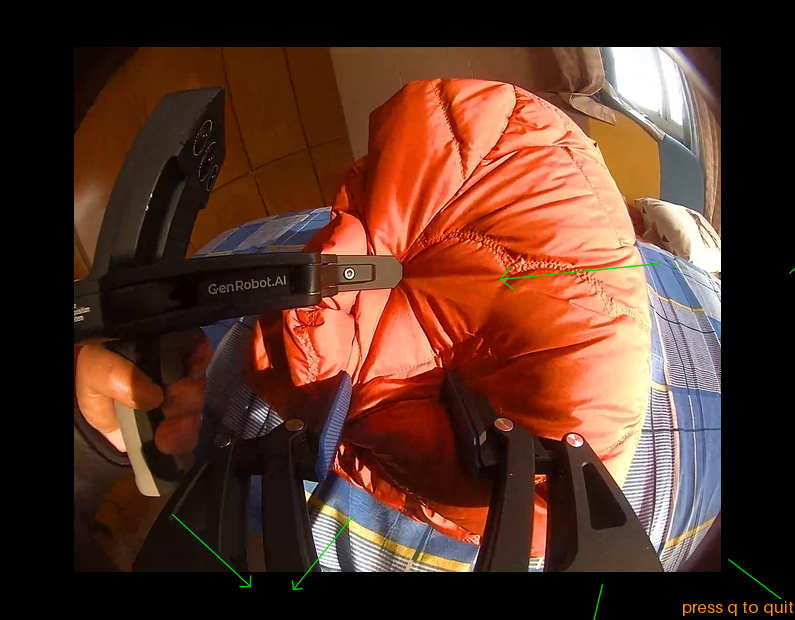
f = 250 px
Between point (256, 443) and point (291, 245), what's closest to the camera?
point (256, 443)
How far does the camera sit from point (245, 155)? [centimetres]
74.0 cm
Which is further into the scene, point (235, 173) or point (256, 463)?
point (235, 173)
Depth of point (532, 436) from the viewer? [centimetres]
6.9 cm
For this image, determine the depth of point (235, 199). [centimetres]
77.8 cm
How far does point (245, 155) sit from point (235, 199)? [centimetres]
20.3 cm
